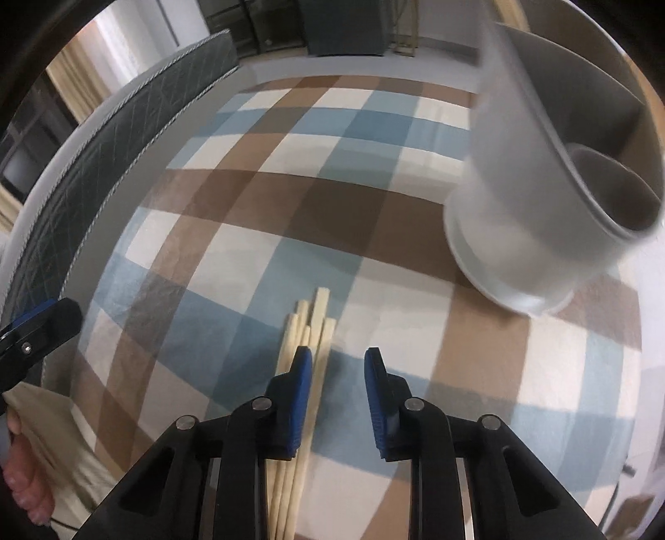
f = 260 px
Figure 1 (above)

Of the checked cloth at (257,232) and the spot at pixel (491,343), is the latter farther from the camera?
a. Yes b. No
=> b
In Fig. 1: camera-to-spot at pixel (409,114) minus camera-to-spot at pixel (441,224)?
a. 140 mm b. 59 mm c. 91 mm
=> b
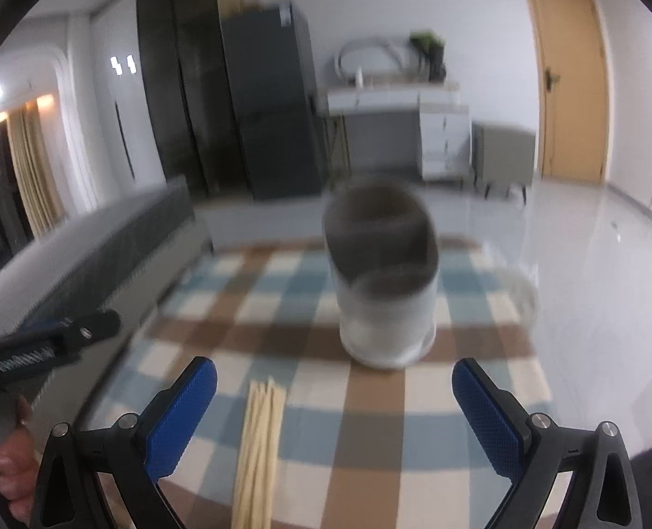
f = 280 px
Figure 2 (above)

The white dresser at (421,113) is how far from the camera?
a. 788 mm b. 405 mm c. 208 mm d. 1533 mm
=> d
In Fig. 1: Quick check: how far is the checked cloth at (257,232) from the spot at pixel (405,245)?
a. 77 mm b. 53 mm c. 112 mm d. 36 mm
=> c
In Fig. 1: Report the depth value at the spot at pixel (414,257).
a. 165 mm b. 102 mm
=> a
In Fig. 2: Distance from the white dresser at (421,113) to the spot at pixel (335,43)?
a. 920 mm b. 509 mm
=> a
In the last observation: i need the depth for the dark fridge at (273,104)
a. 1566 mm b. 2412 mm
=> a
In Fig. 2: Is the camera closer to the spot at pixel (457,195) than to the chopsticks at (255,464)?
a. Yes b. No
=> b
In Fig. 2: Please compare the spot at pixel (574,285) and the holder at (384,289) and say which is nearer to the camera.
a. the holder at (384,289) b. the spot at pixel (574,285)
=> a
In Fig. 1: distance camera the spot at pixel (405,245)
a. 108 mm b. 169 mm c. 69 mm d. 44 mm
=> b
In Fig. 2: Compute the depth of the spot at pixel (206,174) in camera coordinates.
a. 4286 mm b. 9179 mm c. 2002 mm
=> c
